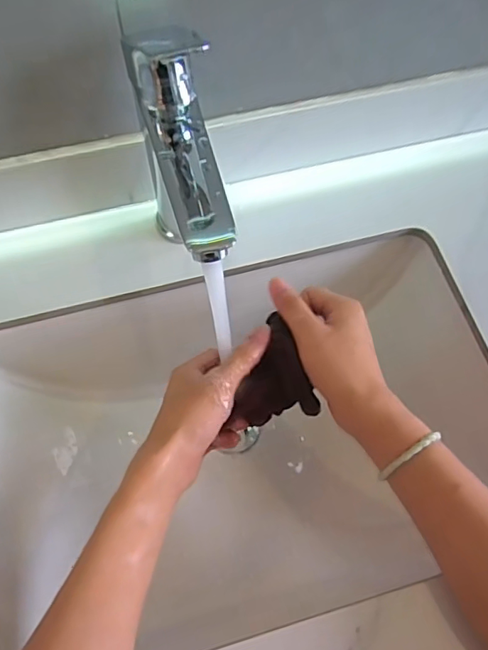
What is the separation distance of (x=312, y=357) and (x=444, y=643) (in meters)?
0.229

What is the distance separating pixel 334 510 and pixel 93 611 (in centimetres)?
26.1

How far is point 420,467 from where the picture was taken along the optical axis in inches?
13.24

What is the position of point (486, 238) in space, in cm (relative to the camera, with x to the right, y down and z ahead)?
(22.7, -7.4, 48.7)

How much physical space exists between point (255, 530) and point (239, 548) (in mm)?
25

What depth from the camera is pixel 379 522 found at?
437mm

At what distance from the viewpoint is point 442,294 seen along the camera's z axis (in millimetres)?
482

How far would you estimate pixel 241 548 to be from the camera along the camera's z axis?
44.8cm

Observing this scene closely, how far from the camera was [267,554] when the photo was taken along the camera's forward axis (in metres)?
0.441

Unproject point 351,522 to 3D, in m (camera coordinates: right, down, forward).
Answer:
(0.105, 0.192, 0.448)

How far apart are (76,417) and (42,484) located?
8.1cm

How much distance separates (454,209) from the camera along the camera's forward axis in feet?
1.697

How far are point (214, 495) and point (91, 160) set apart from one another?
0.327 m

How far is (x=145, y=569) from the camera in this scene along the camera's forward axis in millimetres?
317

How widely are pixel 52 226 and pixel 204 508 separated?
313mm

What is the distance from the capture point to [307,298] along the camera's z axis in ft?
1.405

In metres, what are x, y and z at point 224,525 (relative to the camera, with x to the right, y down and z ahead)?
(-0.019, 0.202, 0.468)

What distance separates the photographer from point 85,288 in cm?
47.0
